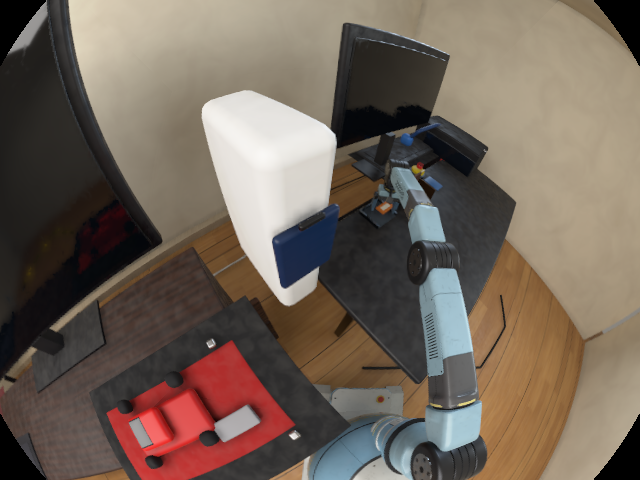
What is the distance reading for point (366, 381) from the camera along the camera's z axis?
3.826ft

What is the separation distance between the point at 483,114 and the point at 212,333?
2.73 meters

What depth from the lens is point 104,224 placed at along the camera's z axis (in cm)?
36.5

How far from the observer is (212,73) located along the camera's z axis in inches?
36.93

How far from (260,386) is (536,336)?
2544 mm

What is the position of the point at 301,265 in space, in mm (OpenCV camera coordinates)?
(-36, 50, 426)

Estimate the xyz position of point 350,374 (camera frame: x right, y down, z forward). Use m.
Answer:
(0.192, 0.846, 1.192)

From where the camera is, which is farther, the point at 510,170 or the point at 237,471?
the point at 510,170

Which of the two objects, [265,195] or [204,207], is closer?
[265,195]

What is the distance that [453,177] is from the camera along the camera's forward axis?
4.230 feet

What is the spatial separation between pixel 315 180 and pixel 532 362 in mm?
2511

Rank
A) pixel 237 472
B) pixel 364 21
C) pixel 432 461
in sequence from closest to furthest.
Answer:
1. pixel 432 461
2. pixel 237 472
3. pixel 364 21

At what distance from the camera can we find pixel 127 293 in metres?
0.59

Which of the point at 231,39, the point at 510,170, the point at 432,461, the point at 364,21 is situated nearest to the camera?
the point at 432,461

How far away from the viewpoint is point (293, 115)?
0.28 m

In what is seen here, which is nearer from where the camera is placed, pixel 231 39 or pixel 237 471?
pixel 237 471

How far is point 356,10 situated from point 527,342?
3299 millimetres

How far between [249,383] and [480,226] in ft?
4.37

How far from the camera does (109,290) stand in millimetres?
1237

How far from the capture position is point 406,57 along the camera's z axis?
656mm

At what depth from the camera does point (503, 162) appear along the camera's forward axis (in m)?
1.64

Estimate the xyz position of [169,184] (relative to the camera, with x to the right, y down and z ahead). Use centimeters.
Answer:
(-106.2, -39.2, 126.1)

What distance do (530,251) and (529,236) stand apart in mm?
201
